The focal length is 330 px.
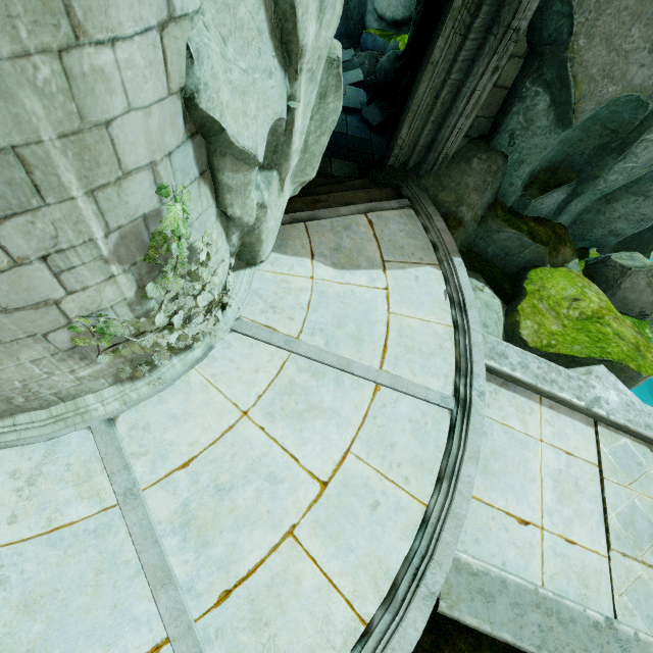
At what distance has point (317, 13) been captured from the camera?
297 cm

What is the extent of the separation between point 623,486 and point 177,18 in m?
7.92

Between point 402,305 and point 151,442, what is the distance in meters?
4.48

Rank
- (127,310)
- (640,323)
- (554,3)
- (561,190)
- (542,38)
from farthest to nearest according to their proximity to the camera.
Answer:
1. (640,323)
2. (561,190)
3. (542,38)
4. (554,3)
5. (127,310)

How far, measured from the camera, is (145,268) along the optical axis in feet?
10.2

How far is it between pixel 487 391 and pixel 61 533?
19.9 ft

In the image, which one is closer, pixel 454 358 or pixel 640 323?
pixel 454 358

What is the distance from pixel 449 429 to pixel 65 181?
520 cm

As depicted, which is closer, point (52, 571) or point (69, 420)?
point (52, 571)

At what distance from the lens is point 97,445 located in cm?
388

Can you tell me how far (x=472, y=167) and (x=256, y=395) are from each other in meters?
6.53

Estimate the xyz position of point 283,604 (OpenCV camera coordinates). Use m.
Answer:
(-0.47, 3.03, 3.56)

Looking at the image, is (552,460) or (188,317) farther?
(552,460)

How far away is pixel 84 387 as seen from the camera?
382cm

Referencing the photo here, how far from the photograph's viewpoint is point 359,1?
41.1 feet

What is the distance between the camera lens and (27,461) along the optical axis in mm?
3691

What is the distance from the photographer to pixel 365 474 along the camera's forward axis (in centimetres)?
441

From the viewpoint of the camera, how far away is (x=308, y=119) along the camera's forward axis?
4156mm

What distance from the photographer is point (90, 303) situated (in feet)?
9.51

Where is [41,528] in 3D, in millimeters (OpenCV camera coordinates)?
(-3006, 2124, 3441)

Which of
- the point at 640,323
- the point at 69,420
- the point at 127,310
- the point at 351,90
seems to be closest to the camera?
the point at 127,310

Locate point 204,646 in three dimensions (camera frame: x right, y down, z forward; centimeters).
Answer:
(-122, 320, 327)

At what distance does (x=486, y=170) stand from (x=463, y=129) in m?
1.01
